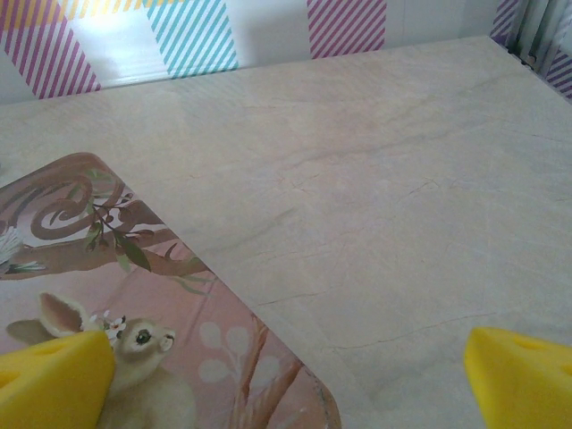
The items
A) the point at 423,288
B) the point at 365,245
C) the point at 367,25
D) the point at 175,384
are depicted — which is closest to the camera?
the point at 175,384

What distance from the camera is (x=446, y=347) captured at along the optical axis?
0.170 metres

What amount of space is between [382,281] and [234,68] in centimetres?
33.4

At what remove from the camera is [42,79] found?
1.394 feet

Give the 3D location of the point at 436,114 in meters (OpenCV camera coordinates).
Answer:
(0.136, -0.088, 0.306)

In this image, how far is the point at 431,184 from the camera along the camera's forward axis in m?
0.247

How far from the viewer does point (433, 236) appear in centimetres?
21.7

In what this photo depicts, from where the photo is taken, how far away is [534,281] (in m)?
0.187

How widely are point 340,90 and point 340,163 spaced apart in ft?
0.380

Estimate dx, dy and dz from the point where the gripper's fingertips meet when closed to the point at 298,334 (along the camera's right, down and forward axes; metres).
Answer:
(0.007, 0.027, 0.091)

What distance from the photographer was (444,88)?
1.098 feet

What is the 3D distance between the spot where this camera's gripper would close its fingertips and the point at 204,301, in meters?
0.038

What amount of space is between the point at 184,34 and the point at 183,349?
0.390 metres

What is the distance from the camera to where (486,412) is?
8.6 cm

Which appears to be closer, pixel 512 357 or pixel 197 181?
pixel 512 357

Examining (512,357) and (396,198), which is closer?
(512,357)

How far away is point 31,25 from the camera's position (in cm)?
38.4

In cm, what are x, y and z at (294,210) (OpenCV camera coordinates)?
(0.9, -0.4, 24.7)

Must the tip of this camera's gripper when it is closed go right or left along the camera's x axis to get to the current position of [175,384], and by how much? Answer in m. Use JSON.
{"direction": "left", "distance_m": 0.032}

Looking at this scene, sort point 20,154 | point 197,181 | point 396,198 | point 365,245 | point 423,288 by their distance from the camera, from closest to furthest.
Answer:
point 423,288 → point 365,245 → point 396,198 → point 197,181 → point 20,154

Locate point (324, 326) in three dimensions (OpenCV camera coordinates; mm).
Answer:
(23, 59, 185)

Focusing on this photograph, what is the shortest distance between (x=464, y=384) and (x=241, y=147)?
235 mm

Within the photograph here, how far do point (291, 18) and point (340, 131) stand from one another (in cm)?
17.5

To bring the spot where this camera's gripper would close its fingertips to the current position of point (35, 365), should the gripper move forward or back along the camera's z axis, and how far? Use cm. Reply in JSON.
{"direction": "back", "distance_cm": 2.1}

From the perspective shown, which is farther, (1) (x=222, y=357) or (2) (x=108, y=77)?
(2) (x=108, y=77)

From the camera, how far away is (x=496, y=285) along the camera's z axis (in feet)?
0.619

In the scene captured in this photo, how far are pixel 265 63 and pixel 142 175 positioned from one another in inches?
8.66
